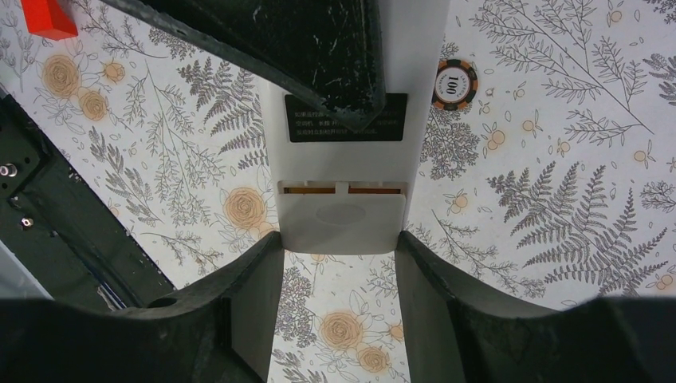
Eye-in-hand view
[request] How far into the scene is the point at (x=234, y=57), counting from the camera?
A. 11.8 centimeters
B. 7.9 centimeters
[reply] B.
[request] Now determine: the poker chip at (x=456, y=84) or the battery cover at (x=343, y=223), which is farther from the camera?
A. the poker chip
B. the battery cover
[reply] A.
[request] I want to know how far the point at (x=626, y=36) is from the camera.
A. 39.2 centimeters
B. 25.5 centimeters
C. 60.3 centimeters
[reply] B.
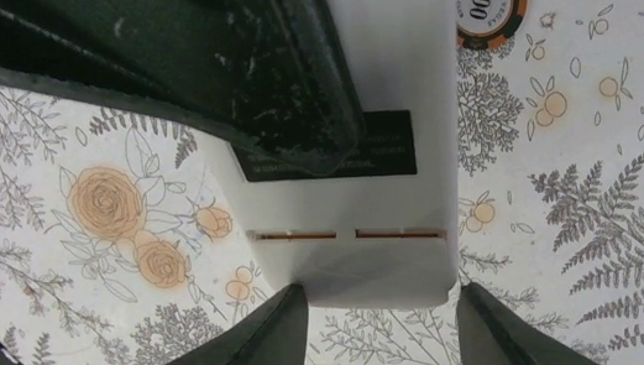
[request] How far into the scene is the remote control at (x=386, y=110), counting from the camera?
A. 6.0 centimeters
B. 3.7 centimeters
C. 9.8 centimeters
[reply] C.
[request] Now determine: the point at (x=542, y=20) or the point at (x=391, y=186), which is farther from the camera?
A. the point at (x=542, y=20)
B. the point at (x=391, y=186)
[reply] A.
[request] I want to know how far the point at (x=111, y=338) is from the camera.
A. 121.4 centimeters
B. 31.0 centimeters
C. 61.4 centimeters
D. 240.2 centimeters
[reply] B.
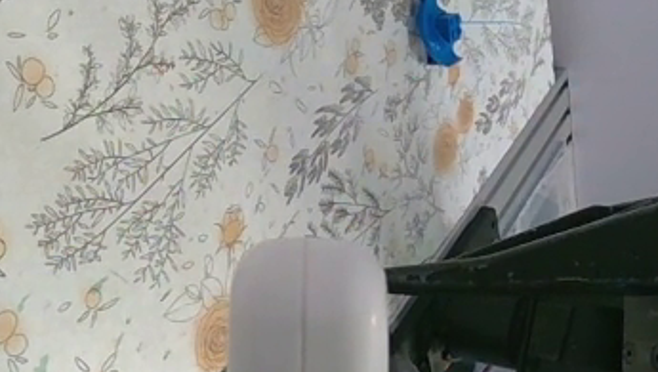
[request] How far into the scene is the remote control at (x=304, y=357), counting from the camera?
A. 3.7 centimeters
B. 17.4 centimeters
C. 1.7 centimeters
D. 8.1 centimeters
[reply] D.
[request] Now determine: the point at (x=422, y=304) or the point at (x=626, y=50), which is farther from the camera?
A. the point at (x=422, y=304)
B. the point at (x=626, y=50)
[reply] B.
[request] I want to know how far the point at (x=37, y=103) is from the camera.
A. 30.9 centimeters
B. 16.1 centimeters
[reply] A.
